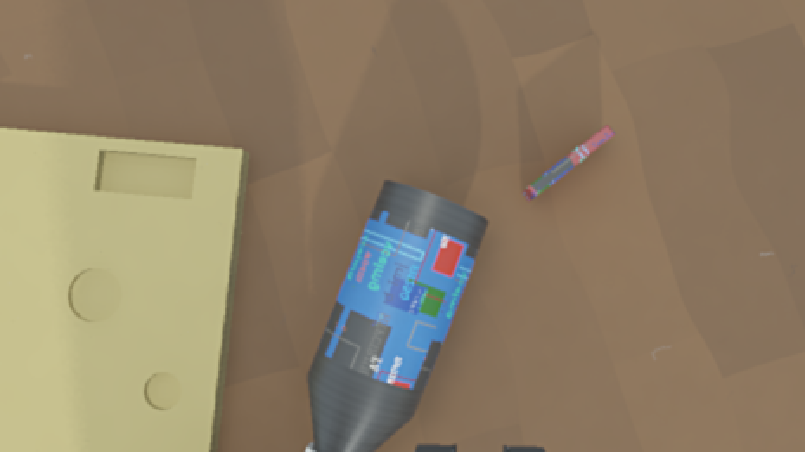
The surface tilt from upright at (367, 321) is 73°.
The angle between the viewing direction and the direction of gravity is 5°.
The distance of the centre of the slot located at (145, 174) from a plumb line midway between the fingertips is 182 mm.
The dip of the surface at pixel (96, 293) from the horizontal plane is 0°.
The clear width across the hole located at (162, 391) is 19 mm.
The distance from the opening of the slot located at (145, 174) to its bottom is 6 mm.
